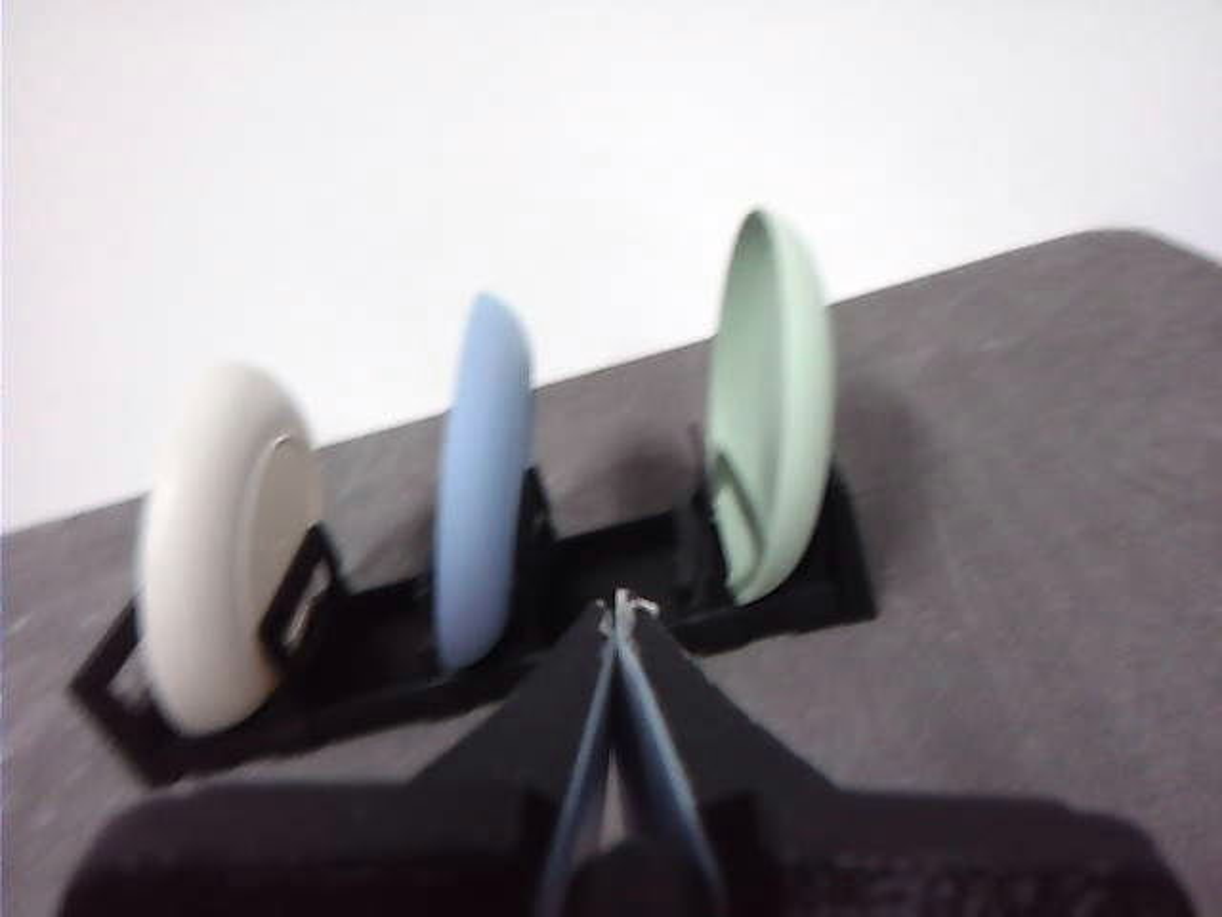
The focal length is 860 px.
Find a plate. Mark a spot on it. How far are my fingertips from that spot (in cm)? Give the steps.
Where the fingertips would meet: pixel (625, 621), depth ≈ 13.4 cm
Plate: pixel (226, 541), depth ≈ 39.3 cm
Forward = object depth - fingertip depth = 39.3 - 13.4 = 25.9 cm
Right of the fingertips ≈ -18.2 cm
Down from the fingertips ≈ 1.3 cm
Straight-line distance = sqrt(forward^2 + right^2 + down^2) = sqrt(25.9^2 + (-18.2)^2 + 1.3^2) = 31.7 cm
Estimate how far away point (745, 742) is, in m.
0.088
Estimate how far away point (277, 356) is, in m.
0.784
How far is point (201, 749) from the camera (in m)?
0.457
